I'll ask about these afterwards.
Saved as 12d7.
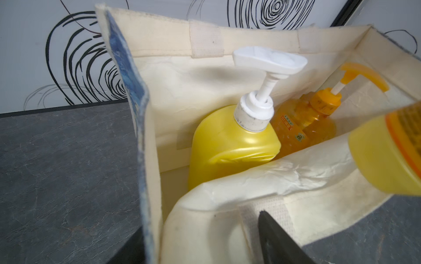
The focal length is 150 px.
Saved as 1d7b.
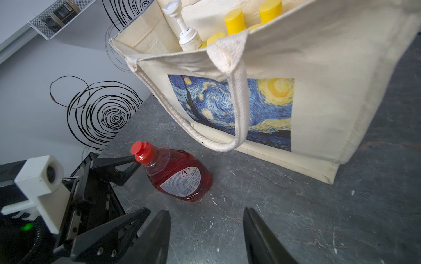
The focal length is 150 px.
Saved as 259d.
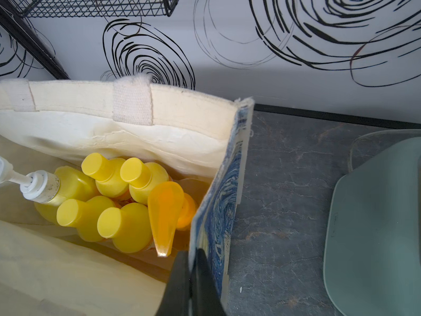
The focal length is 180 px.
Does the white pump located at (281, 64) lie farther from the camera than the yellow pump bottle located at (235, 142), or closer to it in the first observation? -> Closer
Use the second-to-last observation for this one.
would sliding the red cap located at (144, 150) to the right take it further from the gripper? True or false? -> False
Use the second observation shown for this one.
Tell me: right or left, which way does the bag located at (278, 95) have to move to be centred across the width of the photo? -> Left
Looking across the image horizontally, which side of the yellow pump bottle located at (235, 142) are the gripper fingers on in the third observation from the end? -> Left
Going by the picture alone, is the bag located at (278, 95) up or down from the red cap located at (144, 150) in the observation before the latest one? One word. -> Up
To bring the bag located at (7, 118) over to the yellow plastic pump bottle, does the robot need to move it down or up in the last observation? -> Down
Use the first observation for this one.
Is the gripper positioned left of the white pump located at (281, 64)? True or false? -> True
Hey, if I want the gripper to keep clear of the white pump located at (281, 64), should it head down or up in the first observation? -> Down
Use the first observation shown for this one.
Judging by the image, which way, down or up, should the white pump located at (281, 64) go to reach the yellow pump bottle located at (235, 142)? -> Down
